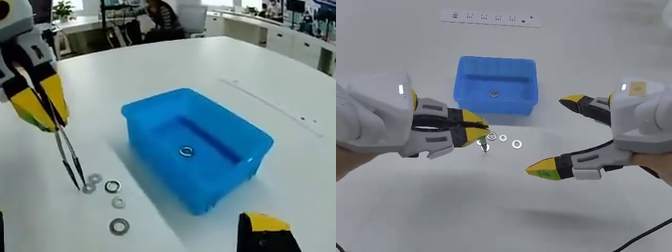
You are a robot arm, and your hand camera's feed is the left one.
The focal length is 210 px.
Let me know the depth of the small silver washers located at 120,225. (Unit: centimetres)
18.0 cm
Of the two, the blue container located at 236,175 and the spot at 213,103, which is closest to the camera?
The blue container located at 236,175
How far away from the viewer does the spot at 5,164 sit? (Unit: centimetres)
22.1 cm
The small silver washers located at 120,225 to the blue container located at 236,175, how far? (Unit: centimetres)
12.0 cm
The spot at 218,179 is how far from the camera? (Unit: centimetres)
17.3 cm
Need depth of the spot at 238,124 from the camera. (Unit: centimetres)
25.7 cm
